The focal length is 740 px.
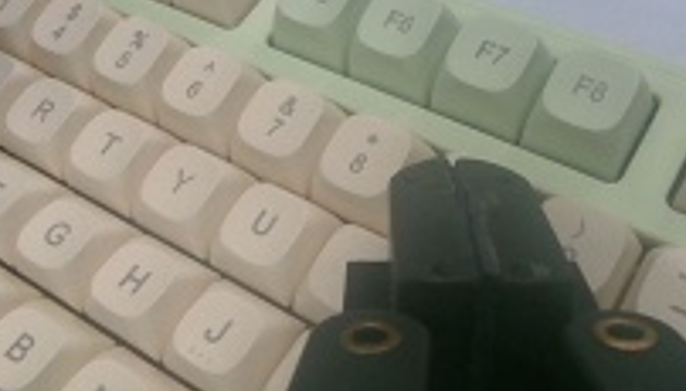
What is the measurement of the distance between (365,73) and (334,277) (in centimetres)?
4.4

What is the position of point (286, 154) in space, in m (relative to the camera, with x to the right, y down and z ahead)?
(-0.009, -0.007, 0.131)

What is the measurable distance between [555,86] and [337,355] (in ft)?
0.242

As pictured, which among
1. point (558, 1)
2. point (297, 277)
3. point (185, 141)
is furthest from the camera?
point (558, 1)

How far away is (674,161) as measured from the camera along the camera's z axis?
4.80 inches

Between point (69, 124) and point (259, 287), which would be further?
point (69, 124)

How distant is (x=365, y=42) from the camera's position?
13.9cm

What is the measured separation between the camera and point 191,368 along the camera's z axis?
0.384 feet

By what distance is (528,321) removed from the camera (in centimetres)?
7.4

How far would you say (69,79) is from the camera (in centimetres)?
15.9

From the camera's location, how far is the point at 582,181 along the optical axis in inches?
4.86

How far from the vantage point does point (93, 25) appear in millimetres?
157

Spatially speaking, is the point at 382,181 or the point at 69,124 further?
the point at 69,124

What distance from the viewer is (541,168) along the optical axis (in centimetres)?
12.6

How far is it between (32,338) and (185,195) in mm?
34

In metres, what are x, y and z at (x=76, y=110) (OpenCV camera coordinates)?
(-0.052, -0.016, 0.150)

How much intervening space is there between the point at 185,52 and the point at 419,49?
48 mm

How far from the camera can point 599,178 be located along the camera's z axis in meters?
0.124

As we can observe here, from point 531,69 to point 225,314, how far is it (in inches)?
2.60

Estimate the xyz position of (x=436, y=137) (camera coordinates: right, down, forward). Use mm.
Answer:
(17, -10, 133)

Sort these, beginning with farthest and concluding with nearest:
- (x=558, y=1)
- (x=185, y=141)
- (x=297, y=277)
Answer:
(x=558, y=1)
(x=185, y=141)
(x=297, y=277)

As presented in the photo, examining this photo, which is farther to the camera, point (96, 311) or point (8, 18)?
point (8, 18)
